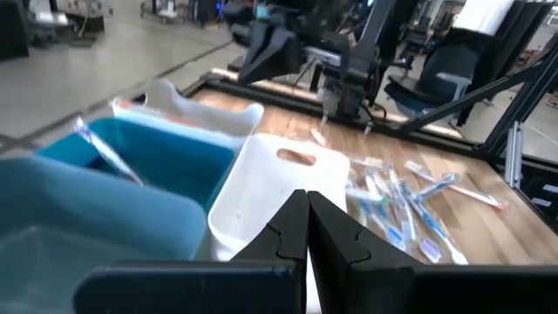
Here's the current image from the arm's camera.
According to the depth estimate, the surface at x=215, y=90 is 0.71 m from the camera.
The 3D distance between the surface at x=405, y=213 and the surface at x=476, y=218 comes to 0.16 m.
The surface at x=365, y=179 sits 0.48 m from the camera.
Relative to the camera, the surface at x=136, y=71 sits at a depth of 3.01 m.
